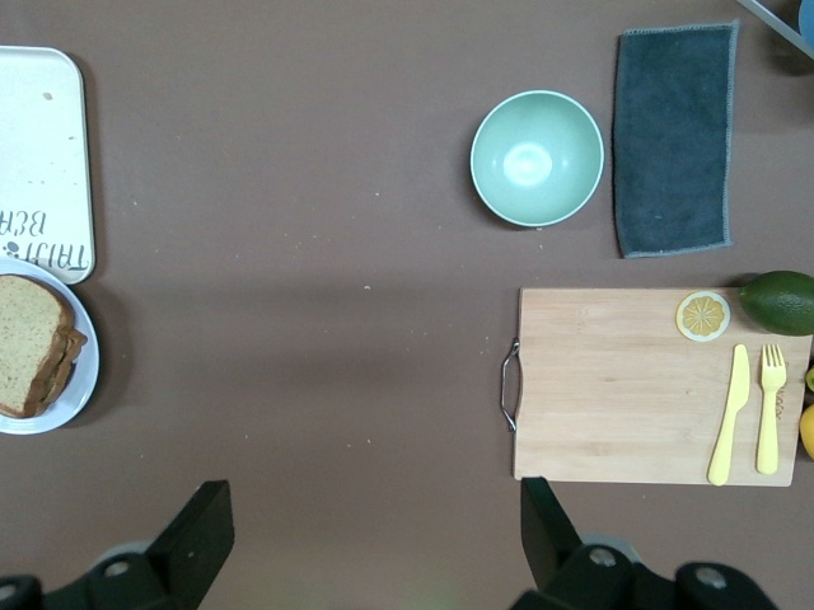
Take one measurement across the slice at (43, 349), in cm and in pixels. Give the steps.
Real span ≈ 14.7 cm
Edge pixels: (43, 285), (43, 411)
Apparent span = 411 − 285 = 126 px
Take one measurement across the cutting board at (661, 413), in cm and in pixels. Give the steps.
Real span ≈ 23.8 cm
Edge pixels: (660, 482), (665, 289)
Apparent span = √((665 − 660)² + (482 − 289)²) = 193 px
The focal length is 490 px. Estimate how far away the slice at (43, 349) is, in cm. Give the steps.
Depth = focal length × real span / apparent span = 490 × 14.7 / 126 = 57.2 cm
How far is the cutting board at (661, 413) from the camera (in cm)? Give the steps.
Depth = focal length × real span / apparent span = 490 × 23.8 / 193 = 60.4 cm
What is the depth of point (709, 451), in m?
0.586
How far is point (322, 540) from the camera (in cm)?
64.4
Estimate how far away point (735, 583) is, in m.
0.093
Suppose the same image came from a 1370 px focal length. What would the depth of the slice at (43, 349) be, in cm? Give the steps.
Depth = focal length × real span / apparent span = 1370 × 14.7 / 126 = 159.8 cm
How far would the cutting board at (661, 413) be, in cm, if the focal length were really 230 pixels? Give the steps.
Depth = focal length × real span / apparent span = 230 × 23.8 / 193 = 28.4 cm
